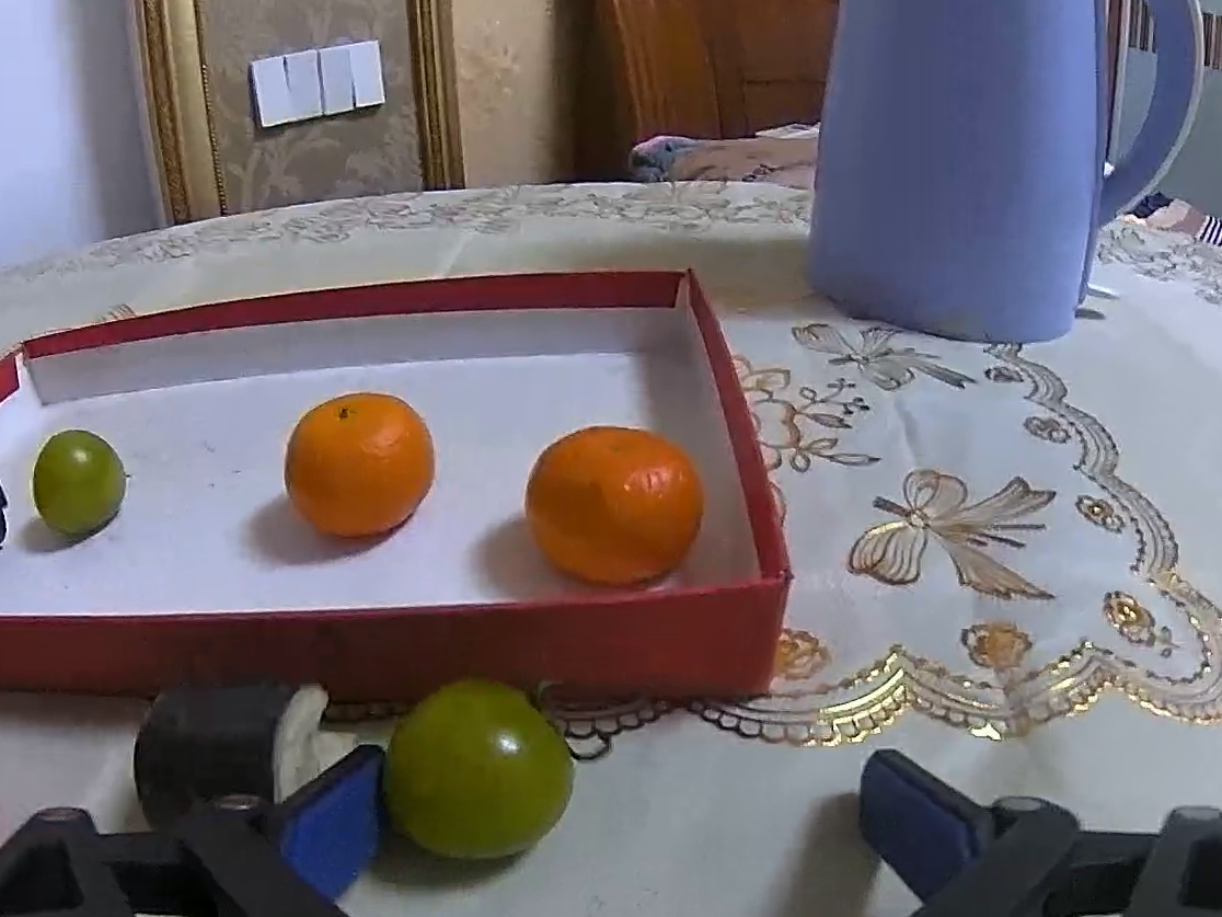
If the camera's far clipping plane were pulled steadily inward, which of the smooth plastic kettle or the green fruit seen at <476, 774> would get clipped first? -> the smooth plastic kettle
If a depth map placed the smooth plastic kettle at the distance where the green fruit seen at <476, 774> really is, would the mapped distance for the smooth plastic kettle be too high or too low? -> too low
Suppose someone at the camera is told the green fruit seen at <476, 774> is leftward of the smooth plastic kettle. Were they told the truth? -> yes
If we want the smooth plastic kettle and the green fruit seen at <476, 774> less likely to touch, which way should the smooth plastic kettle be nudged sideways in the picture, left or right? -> right
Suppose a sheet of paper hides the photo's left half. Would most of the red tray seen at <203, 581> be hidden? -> yes
